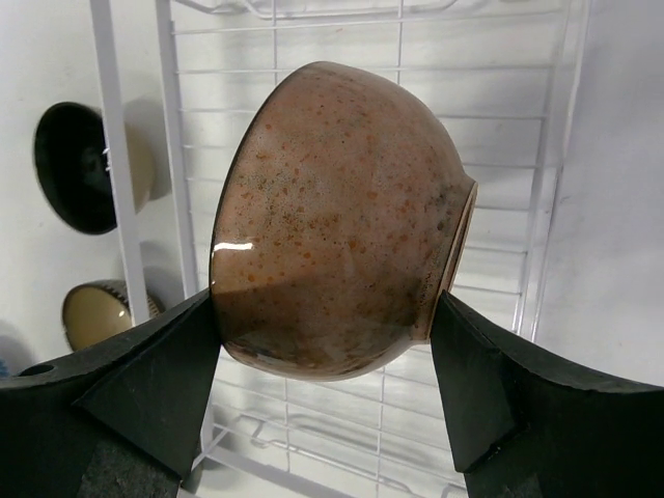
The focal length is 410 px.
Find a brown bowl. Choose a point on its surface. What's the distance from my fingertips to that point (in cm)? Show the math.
Where the fingertips would meet: pixel (325, 297), depth: about 14.9 cm
Brown bowl: pixel (332, 218), depth: about 11.6 cm
Ahead = object depth - fingertip depth = 11.6 - 14.9 = -3.3 cm
Right of the fingertips: about 0.3 cm
Down from the fingertips: about -2.7 cm
Distance = sqrt(ahead^2 + right^2 + down^2) = sqrt((-3.3)^2 + 0.3^2 + (-2.7)^2) = 4.3 cm
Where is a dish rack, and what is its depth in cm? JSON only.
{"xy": [110, 156], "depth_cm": 26.3}
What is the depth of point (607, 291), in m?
0.273
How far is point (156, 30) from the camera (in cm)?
35.1
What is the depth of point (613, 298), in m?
0.273
